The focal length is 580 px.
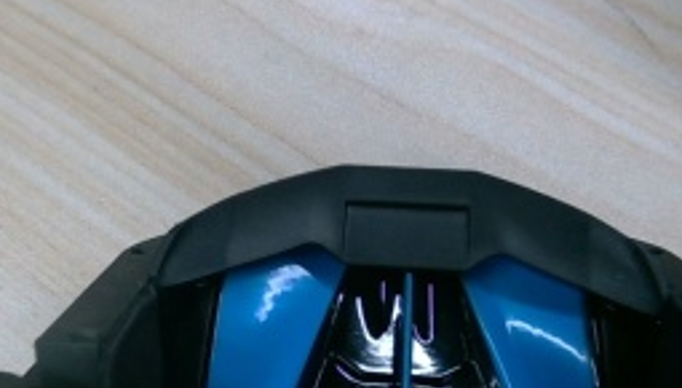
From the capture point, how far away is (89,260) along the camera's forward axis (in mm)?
113

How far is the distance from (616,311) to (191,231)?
57mm

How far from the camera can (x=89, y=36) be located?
0.422 ft

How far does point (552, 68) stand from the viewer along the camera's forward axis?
0.408ft

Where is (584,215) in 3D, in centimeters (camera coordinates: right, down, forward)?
(3.2, 0.3, 7.6)

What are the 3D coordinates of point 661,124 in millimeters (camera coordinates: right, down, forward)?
(66, -14, 120)

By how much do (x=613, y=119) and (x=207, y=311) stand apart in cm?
9.2

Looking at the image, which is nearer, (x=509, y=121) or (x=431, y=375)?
(x=431, y=375)

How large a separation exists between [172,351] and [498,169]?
7.3 centimetres

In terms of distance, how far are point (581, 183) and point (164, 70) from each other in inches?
3.52

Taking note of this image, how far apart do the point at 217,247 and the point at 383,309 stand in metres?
0.02

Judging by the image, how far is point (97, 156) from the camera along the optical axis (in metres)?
0.12

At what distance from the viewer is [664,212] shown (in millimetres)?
114

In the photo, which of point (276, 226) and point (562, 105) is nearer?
point (276, 226)

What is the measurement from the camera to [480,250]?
0.07 metres

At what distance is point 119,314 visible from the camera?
0.07 m

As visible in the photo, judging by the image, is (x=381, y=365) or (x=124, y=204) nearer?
(x=381, y=365)

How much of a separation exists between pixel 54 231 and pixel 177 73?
4.1cm

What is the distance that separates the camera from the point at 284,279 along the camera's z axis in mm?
73

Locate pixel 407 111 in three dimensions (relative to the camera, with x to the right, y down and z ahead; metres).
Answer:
(0.014, -0.017, 0.122)

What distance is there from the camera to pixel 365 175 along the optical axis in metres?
0.08
